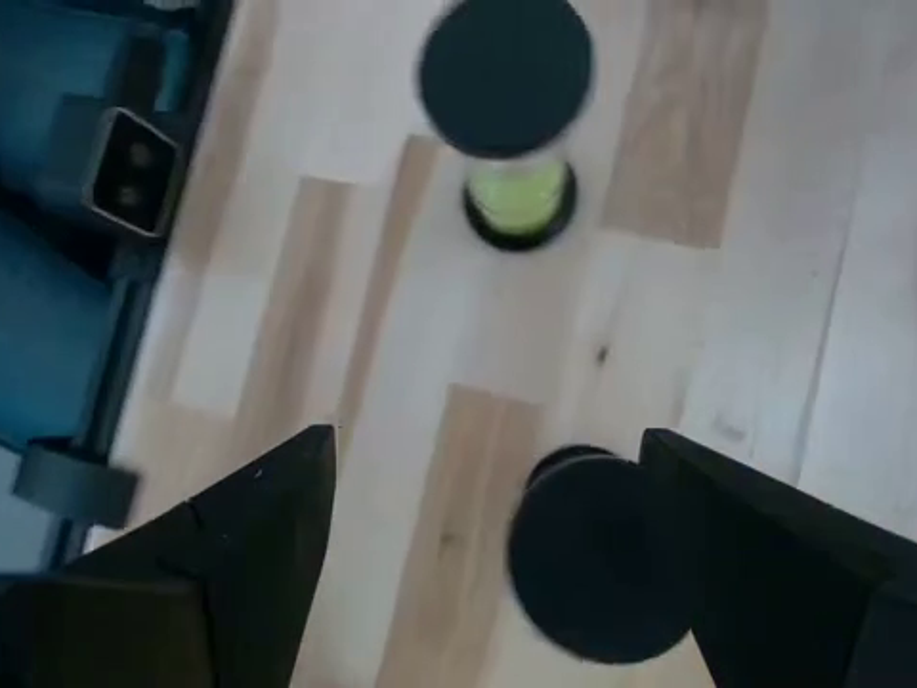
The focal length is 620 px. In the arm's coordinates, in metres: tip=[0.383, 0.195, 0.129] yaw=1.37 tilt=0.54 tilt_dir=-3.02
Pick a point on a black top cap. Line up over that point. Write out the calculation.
Black top cap: pixel (503, 75)
Going straight down, the gripper lands at: (524, 444)
Offset right in the picture ~ 0.001 m
Offset up in the picture ~ 0.094 m
Picture right, in the arm's axes = (cos(yaw), sin(yaw)) = (cos(1.37), sin(1.37)) = (0.199, 0.980)
Picture up, in the arm's axes = (-sin(yaw), cos(yaw)) = (-0.980, 0.199)
Move = offset right * picture right + offset up * picture up = 0.001 * (0.199, 0.980) + 0.094 * (-0.980, 0.199) = (-0.092, 0.020) m
Target = tip + move = (0.383, 0.195) + (-0.092, 0.020) = (0.291, 0.215) m
Distance to move = sqrt((-0.092)**2 + 0.020**2) = 0.094 m
Lined up before the move (within 0.02 m)? 0.094 >= 0.02, so no
